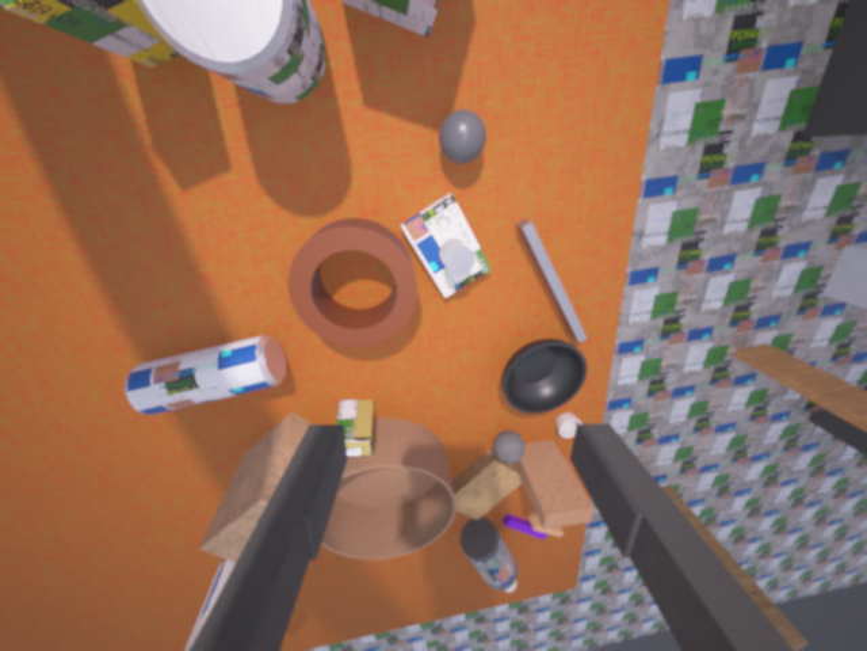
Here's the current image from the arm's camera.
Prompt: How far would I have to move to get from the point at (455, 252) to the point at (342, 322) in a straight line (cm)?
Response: 13cm

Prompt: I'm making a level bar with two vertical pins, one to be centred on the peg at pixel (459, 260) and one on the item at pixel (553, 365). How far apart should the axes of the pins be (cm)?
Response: 19cm

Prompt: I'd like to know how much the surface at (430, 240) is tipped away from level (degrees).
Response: 0°

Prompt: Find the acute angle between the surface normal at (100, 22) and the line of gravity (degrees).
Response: 90°

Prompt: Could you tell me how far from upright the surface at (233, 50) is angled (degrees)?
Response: 90°

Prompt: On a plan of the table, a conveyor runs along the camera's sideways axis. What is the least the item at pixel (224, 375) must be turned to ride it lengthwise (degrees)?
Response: 11°

